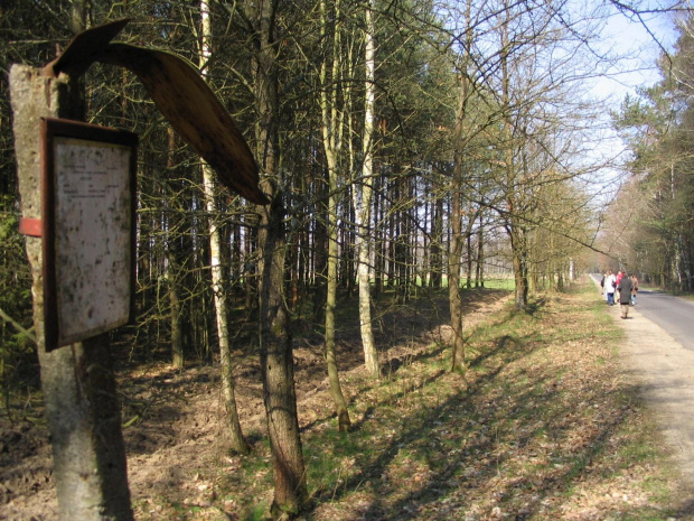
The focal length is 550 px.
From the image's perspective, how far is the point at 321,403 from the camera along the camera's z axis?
34.6 ft

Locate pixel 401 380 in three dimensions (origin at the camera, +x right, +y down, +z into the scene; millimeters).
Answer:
(1195, 2636, 12094)

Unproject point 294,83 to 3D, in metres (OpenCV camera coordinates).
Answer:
(-0.52, -1.76, 5.46)

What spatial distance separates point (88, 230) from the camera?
1764 millimetres

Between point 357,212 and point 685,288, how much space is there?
4326cm

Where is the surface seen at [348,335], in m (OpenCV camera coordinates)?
(0.05, 2.38, 17.47)

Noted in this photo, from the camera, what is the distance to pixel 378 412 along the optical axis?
1013cm

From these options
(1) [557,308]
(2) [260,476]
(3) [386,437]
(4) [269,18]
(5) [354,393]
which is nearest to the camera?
(4) [269,18]

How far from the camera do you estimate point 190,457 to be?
7812 mm

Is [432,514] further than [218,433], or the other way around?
[218,433]

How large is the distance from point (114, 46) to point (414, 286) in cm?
470

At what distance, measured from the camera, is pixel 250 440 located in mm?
8688

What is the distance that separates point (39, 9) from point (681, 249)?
159 ft

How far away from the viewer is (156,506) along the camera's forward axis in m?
6.20

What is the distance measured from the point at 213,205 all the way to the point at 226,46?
2159mm

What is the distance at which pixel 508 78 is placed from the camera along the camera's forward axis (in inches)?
442

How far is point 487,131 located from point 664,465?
7.91 m

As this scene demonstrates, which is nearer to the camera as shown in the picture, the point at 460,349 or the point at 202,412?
the point at 202,412

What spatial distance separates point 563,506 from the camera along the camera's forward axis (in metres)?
5.74

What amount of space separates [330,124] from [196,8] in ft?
16.2

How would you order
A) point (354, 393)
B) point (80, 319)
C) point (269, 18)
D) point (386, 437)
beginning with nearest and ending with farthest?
point (80, 319)
point (269, 18)
point (386, 437)
point (354, 393)

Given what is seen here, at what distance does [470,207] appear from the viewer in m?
11.8

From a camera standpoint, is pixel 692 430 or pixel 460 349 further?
pixel 460 349
